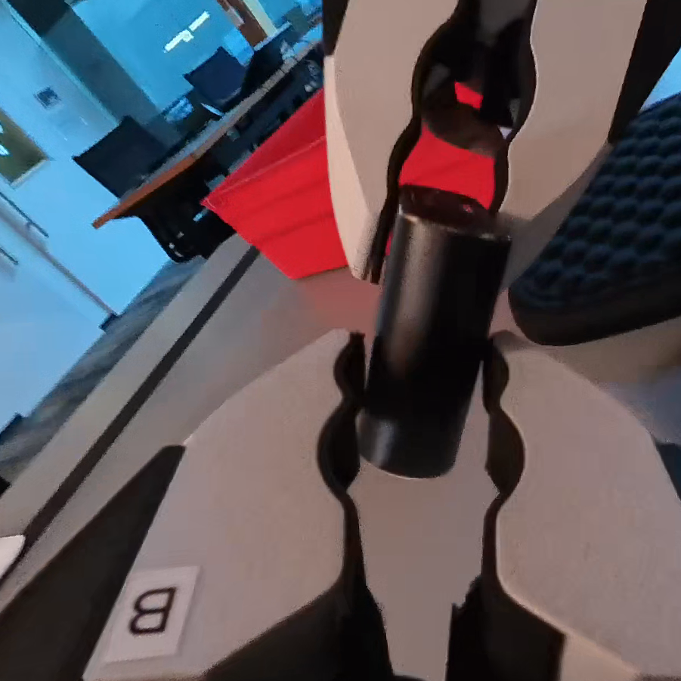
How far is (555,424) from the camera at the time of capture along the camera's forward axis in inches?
3.64

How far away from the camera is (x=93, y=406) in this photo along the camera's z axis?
72.7 centimetres

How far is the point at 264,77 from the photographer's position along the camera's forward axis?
9.594 feet

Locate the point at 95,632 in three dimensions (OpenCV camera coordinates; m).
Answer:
(-0.026, 0.032, 0.069)

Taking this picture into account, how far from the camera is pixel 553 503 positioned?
0.078 metres

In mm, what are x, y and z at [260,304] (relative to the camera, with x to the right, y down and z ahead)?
(-71, -31, 610)

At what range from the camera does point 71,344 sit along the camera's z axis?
513.7cm

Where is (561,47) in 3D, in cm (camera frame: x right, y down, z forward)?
(5.6, -7.1, 14.9)

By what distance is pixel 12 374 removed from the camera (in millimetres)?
4779

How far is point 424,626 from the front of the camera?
0.657 feet

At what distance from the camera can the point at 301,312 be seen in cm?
51.4

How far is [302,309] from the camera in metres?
0.519
